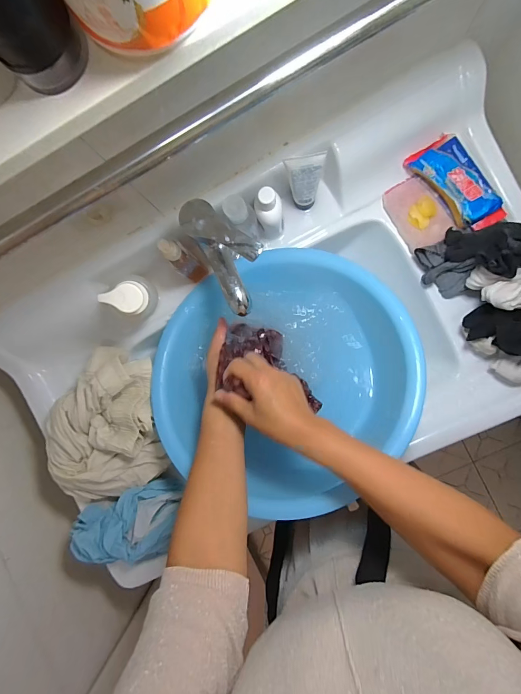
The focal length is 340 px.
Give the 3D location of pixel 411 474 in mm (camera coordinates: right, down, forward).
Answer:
(148, 125, 332)

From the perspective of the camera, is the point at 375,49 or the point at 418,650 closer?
the point at 418,650

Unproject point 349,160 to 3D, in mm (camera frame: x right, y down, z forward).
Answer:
(127, -265, 480)

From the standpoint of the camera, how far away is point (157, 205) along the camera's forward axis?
460 mm

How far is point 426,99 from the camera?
45.1 cm

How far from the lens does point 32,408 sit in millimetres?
562

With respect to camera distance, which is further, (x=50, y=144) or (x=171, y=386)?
(x=171, y=386)

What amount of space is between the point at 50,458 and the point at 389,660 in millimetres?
497

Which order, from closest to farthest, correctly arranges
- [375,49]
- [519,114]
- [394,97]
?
[375,49]
[394,97]
[519,114]

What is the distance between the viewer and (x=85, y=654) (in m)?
0.564

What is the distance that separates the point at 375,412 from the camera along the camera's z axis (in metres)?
0.522

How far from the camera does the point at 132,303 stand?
1.314ft

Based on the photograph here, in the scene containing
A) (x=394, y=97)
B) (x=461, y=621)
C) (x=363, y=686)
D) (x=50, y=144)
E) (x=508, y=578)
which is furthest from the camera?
(x=394, y=97)

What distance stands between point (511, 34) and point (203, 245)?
49.8cm

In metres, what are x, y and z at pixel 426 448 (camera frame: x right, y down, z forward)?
(0.247, 0.151, 0.502)

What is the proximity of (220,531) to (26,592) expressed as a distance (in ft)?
1.319

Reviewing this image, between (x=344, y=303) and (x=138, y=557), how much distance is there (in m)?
0.501

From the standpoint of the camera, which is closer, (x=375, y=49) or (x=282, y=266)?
(x=375, y=49)

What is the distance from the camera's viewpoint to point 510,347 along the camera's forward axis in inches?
17.50

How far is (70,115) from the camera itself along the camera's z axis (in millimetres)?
167

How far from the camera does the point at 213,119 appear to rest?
0.236 metres

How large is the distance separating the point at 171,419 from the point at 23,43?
43.0cm

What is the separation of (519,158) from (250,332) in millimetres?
510
